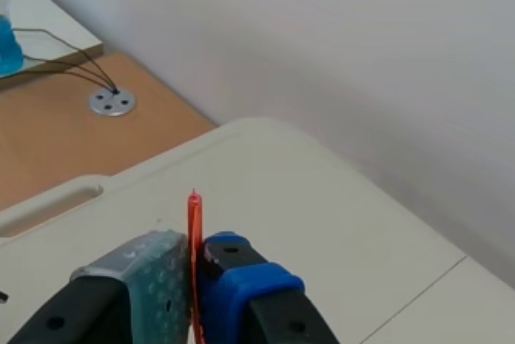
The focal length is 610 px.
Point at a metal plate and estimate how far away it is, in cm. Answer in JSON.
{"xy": [105, 104], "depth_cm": 99.0}
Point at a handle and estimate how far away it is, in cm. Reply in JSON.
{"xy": [74, 193], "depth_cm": 56.4}
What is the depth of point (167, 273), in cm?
11.7
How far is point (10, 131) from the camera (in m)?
0.922
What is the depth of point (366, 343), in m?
0.485
